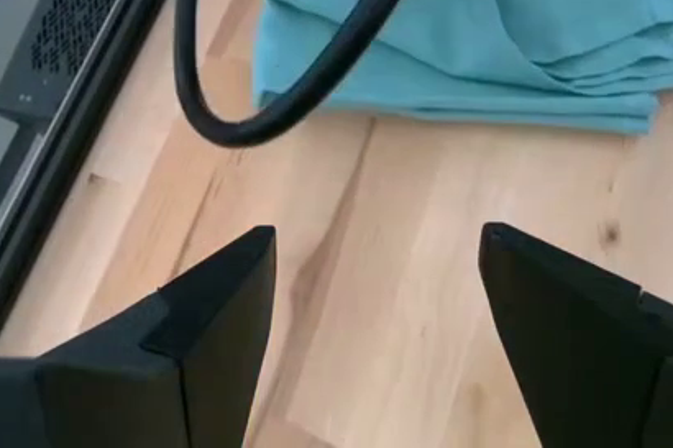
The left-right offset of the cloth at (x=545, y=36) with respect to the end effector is 11.0 cm right.
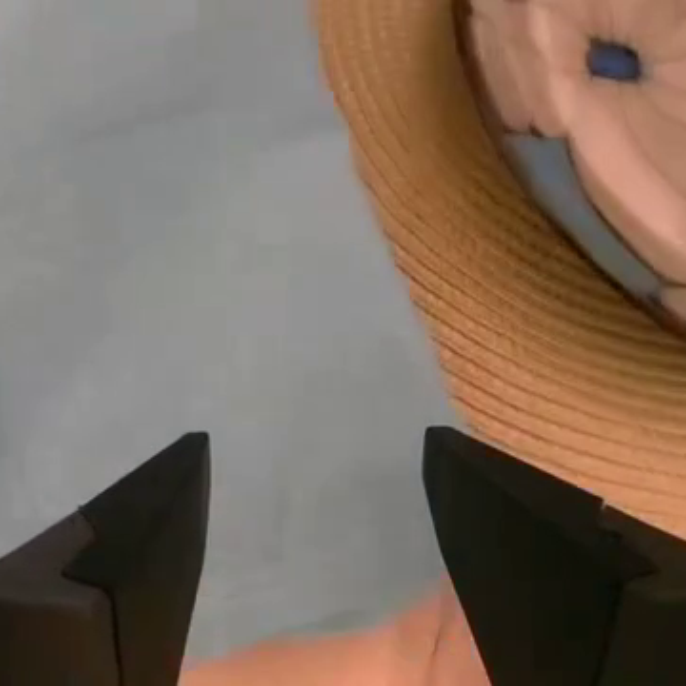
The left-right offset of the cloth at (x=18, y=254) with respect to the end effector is 8.0 cm left.
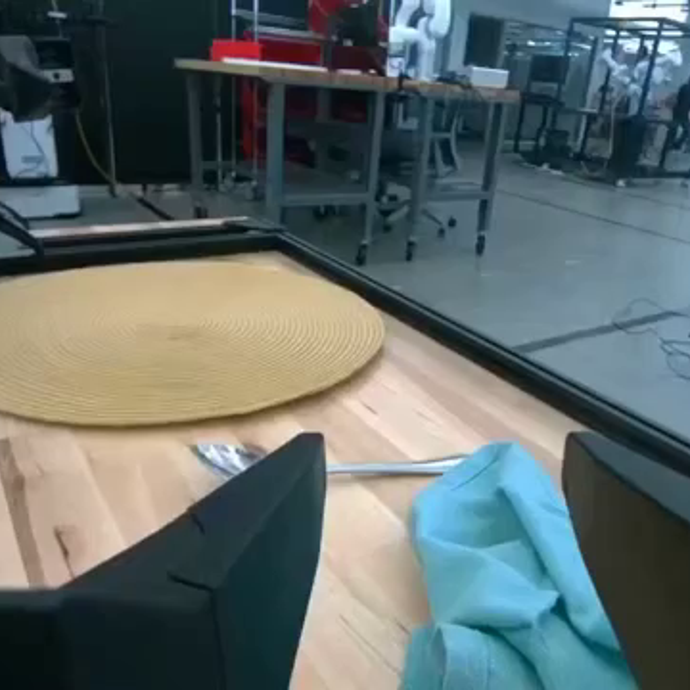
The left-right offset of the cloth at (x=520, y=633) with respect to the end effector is 3.7 cm right.
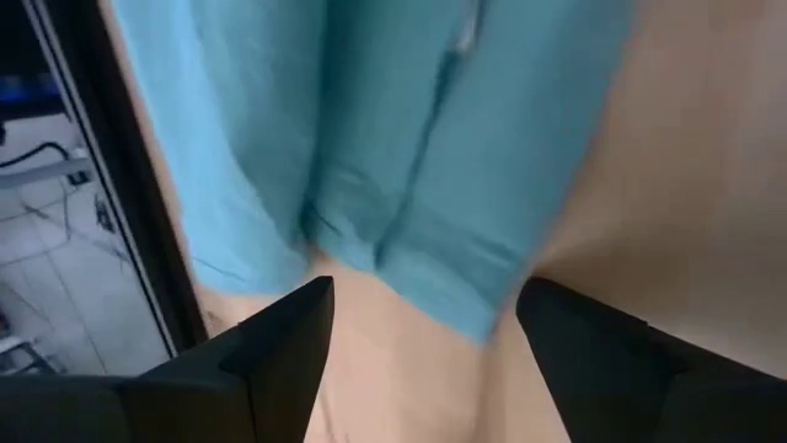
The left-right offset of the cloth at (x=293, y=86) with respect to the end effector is 3.8 cm left.
